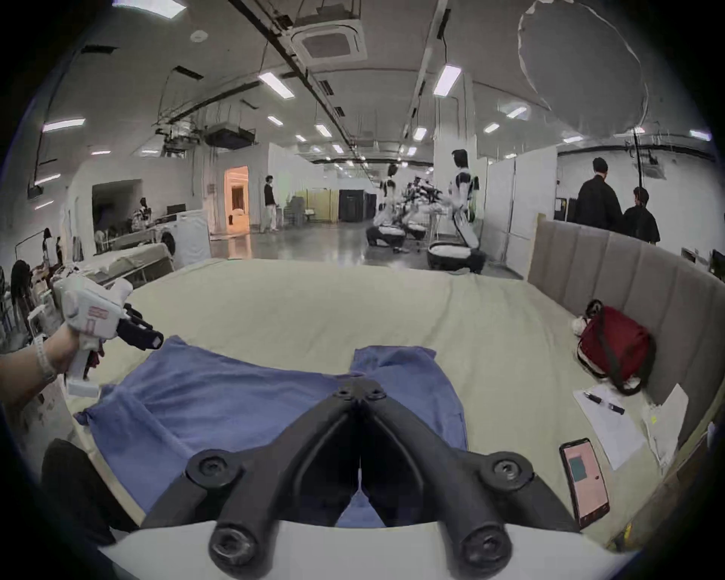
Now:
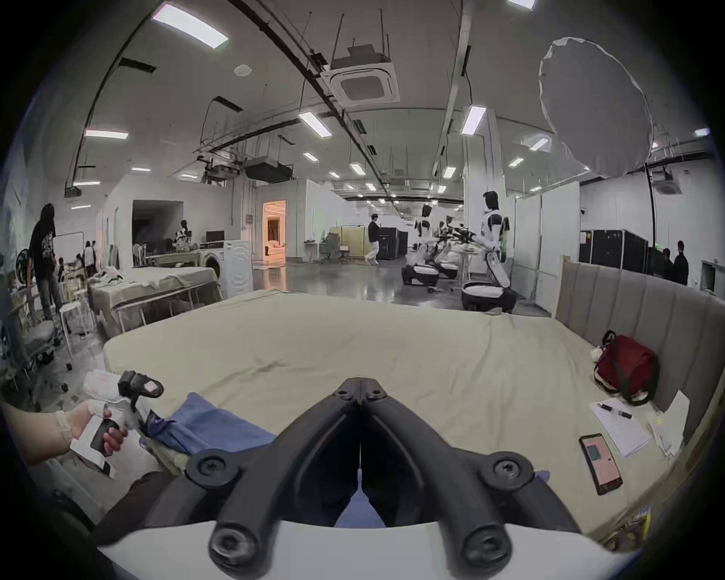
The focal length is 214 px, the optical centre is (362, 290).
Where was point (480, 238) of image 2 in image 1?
[447, 196]
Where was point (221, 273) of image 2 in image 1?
[176, 247]
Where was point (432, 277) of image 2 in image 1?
[399, 238]
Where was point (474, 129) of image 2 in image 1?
[447, 91]
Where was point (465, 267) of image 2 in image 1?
[433, 228]
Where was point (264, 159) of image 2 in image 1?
[225, 125]
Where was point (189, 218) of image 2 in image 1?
[148, 195]
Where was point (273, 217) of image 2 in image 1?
[236, 185]
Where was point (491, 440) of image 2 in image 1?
hidden
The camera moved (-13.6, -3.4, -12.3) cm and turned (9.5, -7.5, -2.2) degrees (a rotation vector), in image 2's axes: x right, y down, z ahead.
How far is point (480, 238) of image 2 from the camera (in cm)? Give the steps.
Match in image 1: (447, 196)
Lens distortion: too large to triangulate
Depth by eye ≈ 217.4 cm
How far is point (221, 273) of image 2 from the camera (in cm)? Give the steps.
Match in image 1: (176, 247)
Lens distortion: too large to triangulate
Depth by eye ≈ 245.1 cm
